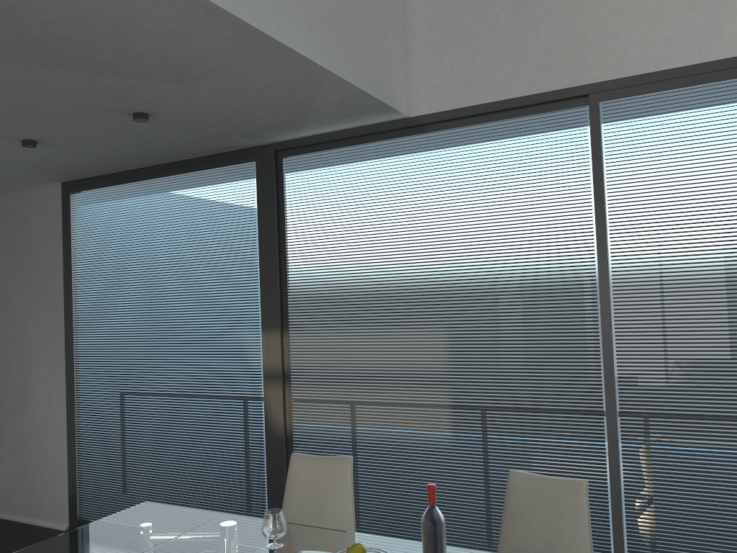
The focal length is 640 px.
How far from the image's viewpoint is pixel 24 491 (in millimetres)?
5174

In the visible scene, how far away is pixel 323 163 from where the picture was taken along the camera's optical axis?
3.90 metres

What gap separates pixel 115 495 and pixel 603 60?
170 inches

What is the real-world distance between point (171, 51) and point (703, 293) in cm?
256

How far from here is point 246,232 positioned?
165 inches

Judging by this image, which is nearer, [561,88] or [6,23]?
[6,23]

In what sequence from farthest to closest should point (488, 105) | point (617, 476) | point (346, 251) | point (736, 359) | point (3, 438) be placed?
point (3, 438)
point (346, 251)
point (488, 105)
point (617, 476)
point (736, 359)

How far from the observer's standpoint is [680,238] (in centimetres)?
299

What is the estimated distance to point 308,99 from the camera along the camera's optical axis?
3.26 metres

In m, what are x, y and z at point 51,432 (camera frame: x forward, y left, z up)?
(5.03, 2.50, -1.23)

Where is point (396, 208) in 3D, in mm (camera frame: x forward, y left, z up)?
(3702, -165, 395)

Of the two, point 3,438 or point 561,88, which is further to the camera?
point 3,438

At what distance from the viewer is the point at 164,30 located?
7.82 ft

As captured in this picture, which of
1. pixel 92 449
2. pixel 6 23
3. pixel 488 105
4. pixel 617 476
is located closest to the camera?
pixel 6 23

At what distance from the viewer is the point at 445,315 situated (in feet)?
11.5

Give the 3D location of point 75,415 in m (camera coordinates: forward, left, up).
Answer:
(4.89, 2.24, -1.06)

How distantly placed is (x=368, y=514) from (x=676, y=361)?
6.20 feet

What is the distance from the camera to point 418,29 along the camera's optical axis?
363cm

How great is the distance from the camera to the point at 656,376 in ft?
9.94

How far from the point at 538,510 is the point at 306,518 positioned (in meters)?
1.04

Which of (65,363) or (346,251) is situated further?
(65,363)

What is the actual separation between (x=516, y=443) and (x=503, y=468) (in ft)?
0.50

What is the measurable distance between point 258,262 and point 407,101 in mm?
1390
